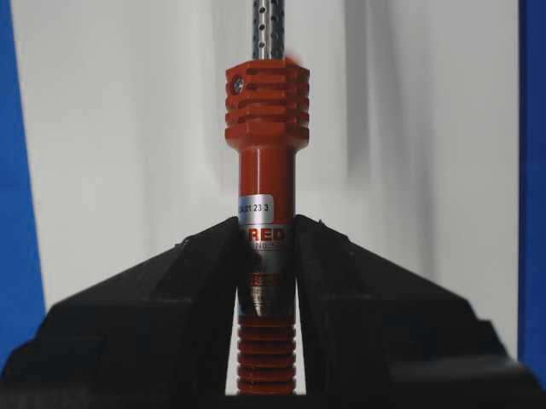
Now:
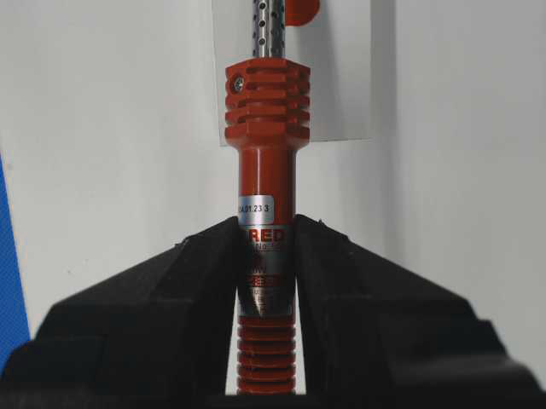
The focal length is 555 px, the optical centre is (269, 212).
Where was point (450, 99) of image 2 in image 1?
[417, 151]
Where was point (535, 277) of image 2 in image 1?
[495, 306]
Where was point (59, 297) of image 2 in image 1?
hidden
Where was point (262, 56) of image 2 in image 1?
moved
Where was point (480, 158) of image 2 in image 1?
[444, 202]
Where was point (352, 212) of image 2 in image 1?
hidden
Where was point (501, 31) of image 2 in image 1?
[459, 95]
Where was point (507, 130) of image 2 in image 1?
[466, 178]
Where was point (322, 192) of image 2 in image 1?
hidden
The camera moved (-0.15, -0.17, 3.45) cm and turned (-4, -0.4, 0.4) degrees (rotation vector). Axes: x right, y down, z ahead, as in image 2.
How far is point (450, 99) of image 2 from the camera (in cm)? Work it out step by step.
Same point in image 1: (417, 151)
Lens distortion: small
Corrected for the turn = (417, 151) rotated by (4, 0.4, -0.4) degrees = (422, 110)
Parallax in x = 422 - 450 = -28 px
Pixels from centre = 422 - 269 = 153 px
Depth = (focal length * move right - pixels from centre * move ahead) / parallax = (555 * (-0.15) - 153 * 3.45) / (-28) = (-83.25 - 527.85) / (-28) = -611.1 / (-28) = 21.8 cm
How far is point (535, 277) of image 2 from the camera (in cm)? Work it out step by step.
Same point in image 1: (495, 306)
Lens distortion: small
Corrected for the turn = (495, 306) rotated by (4, 0.4, -0.4) degrees = (498, 265)
Parallax in x = 498 - 535 = -37 px
Pixels from centre = 498 - 269 = 229 px
Depth = (focal length * move right - pixels from centre * move ahead) / parallax = (555 * (-0.15) - 229 * 3.45) / (-37) = (-83.25 - 790.05) / (-37) = -873.3 / (-37) = 23.6 cm
